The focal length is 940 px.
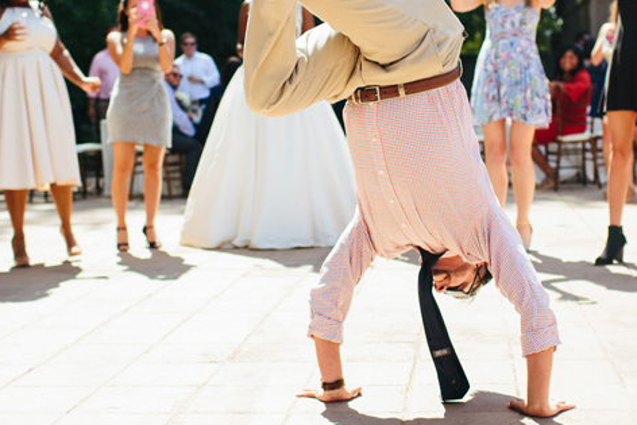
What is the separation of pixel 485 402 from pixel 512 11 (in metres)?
3.59

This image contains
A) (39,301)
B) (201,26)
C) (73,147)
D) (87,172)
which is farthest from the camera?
(201,26)

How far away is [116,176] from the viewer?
286 inches

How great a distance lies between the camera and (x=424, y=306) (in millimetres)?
3266

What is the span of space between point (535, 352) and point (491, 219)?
45cm

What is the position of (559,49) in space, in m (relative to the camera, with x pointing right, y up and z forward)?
(4.61, 3.12, 17.58)

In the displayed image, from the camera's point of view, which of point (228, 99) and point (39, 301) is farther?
point (228, 99)

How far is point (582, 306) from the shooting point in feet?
15.1

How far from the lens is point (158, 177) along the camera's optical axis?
734 centimetres

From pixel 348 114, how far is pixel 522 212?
3509 millimetres

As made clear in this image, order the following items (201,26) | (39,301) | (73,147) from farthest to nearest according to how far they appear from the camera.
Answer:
(201,26), (73,147), (39,301)

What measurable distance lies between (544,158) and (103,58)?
5.77 m

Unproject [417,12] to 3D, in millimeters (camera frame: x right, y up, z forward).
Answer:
(305, 614, 2852)

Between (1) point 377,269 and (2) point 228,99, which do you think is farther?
(2) point 228,99

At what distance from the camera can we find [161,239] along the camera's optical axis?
25.7 ft

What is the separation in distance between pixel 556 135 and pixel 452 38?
8.50 metres

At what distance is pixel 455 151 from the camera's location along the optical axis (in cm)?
300

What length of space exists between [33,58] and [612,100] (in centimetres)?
389

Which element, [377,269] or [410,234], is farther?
[377,269]

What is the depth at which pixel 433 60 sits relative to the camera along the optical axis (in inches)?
115

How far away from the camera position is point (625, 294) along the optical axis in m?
4.82

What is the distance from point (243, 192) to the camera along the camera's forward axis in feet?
23.9

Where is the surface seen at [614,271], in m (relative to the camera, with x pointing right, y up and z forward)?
(1.76, -0.35, 5.48)
